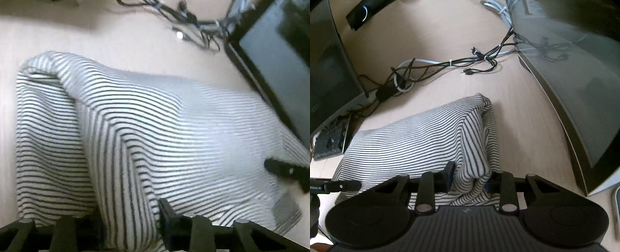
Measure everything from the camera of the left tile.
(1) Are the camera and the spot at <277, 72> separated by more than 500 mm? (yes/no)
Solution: no
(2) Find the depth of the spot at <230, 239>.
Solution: about 8.8 cm
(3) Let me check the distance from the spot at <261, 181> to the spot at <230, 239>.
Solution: about 17.1 cm
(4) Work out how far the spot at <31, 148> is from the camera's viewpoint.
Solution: about 13.8 cm
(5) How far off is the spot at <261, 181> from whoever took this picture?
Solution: about 23.8 cm
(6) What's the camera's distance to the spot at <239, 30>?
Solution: about 48.5 cm
